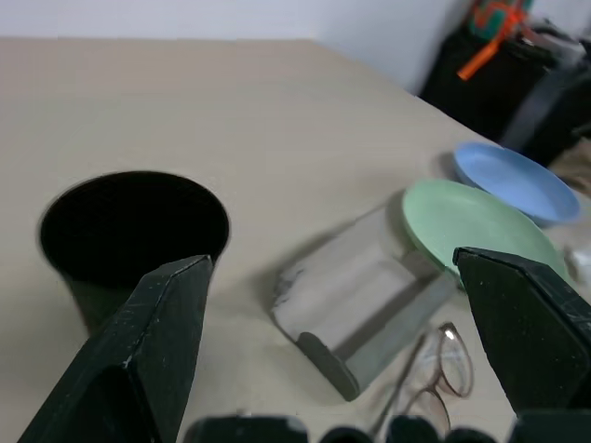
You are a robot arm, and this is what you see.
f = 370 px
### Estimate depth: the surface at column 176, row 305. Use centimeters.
~7.7 centimeters

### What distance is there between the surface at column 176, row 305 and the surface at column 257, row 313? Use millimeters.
~214 millimeters

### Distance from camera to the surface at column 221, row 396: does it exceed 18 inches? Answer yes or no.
no

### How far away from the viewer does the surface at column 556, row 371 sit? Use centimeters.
~6.6 centimeters

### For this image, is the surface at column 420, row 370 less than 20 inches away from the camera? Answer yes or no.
yes

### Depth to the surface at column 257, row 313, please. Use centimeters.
~28.5 centimeters

